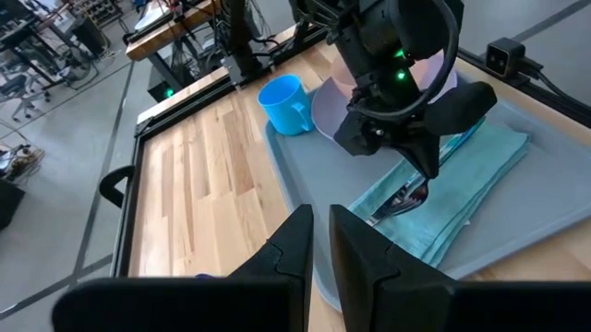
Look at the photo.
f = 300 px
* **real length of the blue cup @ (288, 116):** 11.8 centimetres
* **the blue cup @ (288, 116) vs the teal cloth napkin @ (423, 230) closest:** The teal cloth napkin
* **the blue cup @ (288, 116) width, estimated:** 7.8 centimetres
